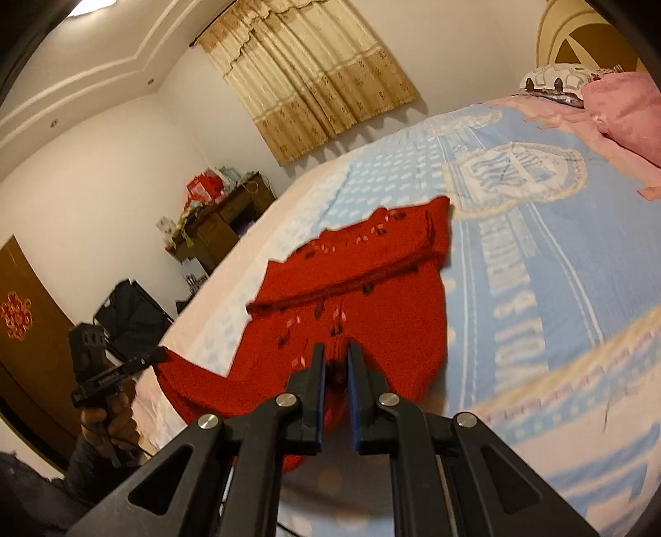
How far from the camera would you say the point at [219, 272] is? approximately 91.2 centimetres
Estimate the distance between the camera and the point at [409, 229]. approximately 41.0 centimetres
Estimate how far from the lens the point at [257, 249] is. approximately 83.9 centimetres
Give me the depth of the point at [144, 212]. approximately 189.2 centimetres
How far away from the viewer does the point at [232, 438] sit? approximately 6.6 centimetres
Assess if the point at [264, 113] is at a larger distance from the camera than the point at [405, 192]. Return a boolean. true
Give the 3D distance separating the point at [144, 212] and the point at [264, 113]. approximately 150.5 centimetres
